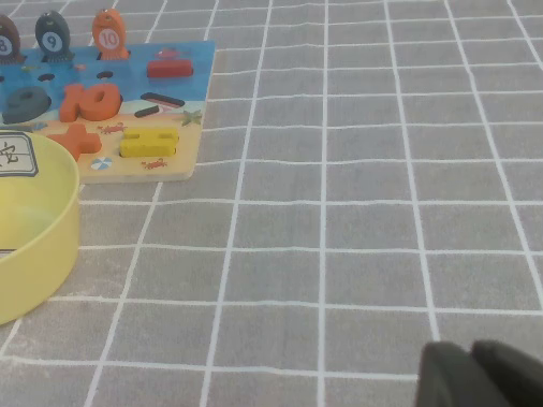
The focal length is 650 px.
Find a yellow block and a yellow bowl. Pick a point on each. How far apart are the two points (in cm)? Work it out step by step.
Yellow block: pixel (143, 142), depth ≈ 39.7 cm
Yellow bowl: pixel (31, 209), depth ≈ 36.4 cm
Gap across the image ≈ 7.4 cm
Depth gap = 39.7 - 36.4 = 3.3 cm
Total distance = √(gap across the image² + depth gap²) = √(7.4² + 3.3²) = 8.1 cm
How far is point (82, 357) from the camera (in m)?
0.292
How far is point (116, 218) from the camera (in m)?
0.363
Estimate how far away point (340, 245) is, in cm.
32.9
